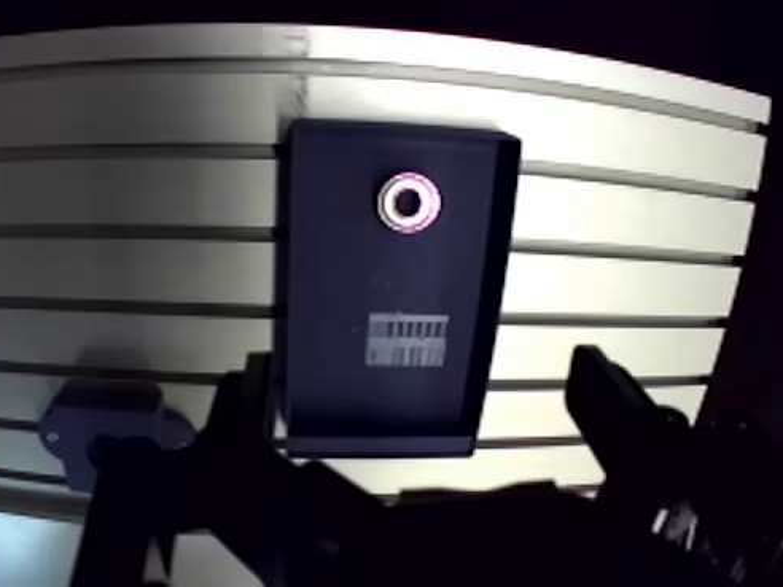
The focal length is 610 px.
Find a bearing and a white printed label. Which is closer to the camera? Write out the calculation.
Bearing: at (409, 201), depth ~ 34.5 cm
White printed label: at (409, 339), depth ~ 38.2 cm
Depths: 34.5 < 38.2
Answer: bearing
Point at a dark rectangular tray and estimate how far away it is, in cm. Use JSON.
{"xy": [322, 293], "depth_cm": 36.9}
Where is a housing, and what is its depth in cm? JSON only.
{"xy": [107, 425], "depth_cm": 38.2}
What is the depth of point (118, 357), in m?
0.39
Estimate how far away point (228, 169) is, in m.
0.35
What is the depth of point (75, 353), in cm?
38.9
